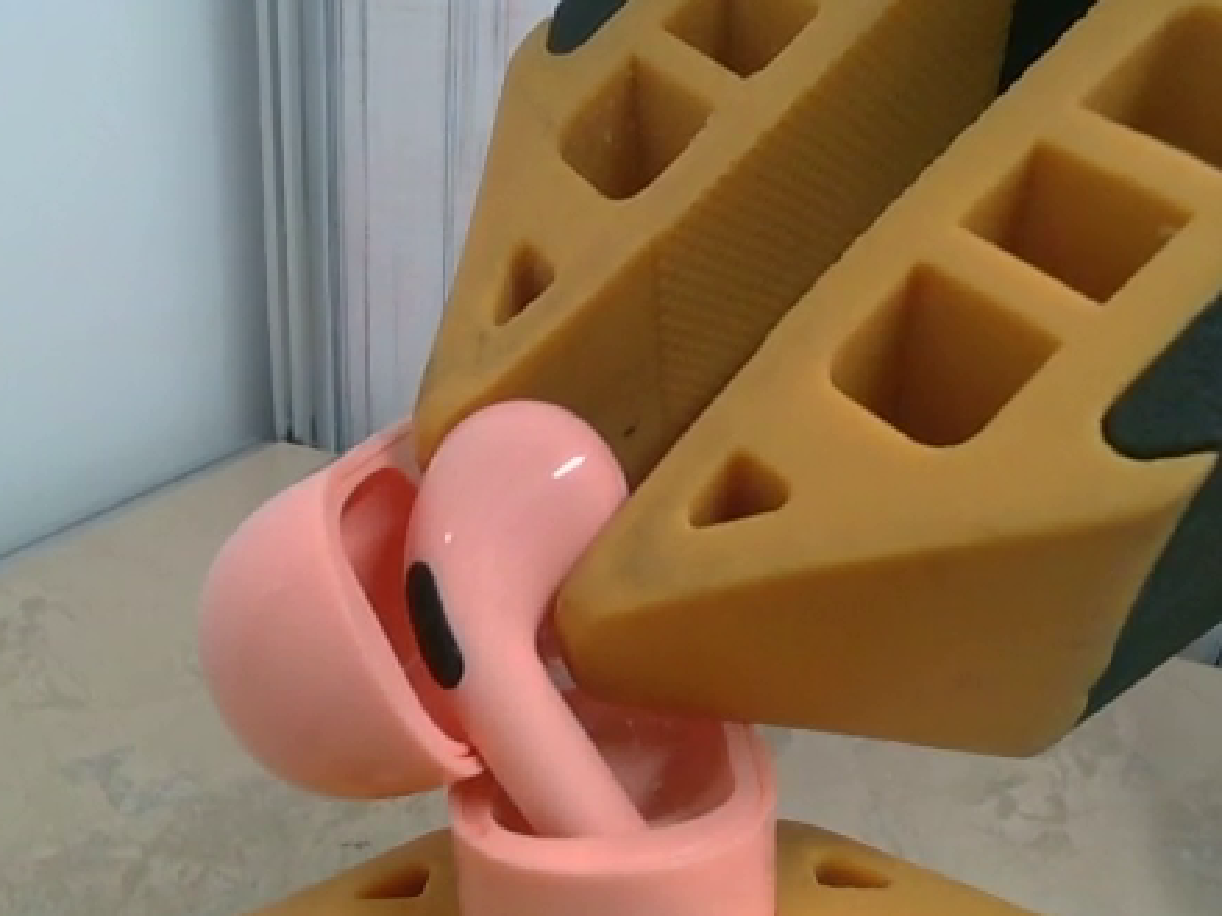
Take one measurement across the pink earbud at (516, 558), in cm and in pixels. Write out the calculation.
Physical span ≈ 2.8 cm
Opposite edges: (508, 402), (532, 827)
Span in the image = √((532 − 508)² + (827 − 402)²) = 426 px
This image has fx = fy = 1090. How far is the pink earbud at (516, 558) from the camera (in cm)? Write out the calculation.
Distance from the camera = focal length × physical span ÷ span in the image = 1090 × 2.8 ÷ 426 = 7.2 cm
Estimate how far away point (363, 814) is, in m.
0.482
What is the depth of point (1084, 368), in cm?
6.2
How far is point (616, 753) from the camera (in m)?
0.077
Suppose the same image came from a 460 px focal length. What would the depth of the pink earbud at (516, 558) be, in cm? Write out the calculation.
Distance from the camera = focal length × physical span ÷ span in the image = 460 × 2.8 ÷ 426 = 3.0 cm
